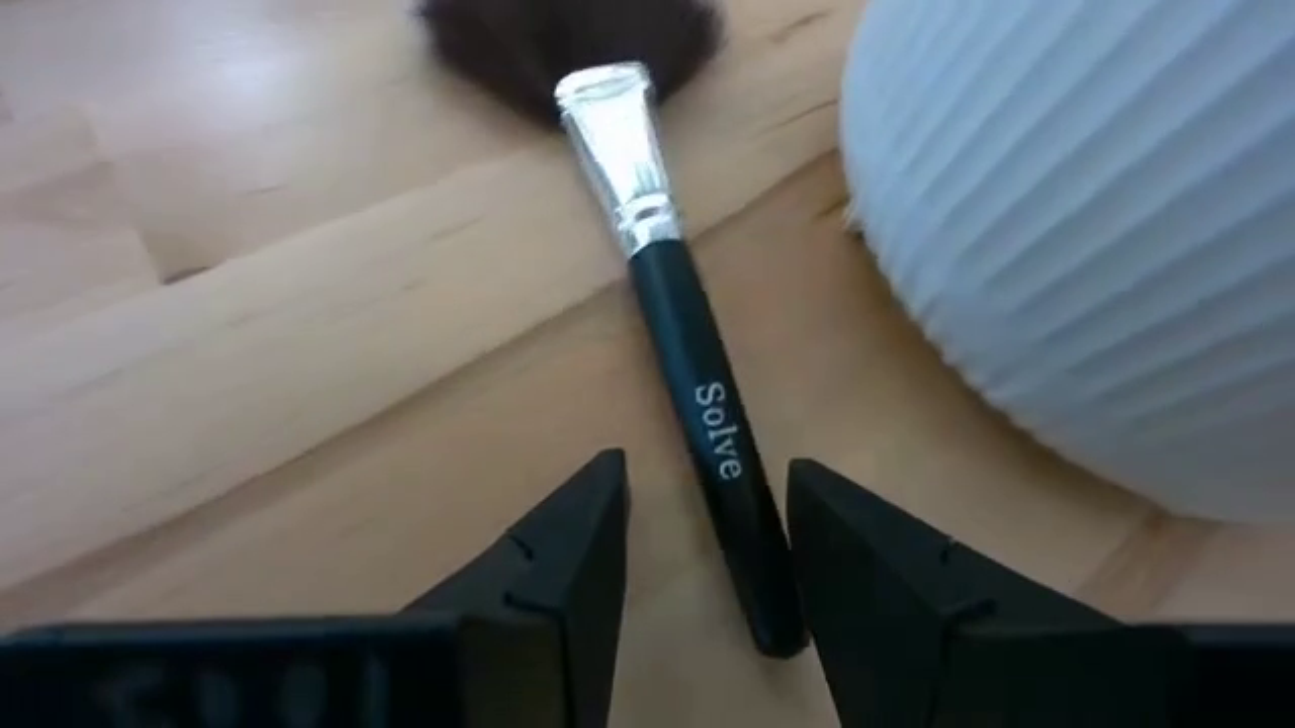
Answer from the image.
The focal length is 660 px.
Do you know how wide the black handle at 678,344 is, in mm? About 11 mm
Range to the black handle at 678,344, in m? About 0.113 m
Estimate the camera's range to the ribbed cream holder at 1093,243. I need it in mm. About 83 mm
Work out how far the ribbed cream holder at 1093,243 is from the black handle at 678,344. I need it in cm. About 6.1 cm
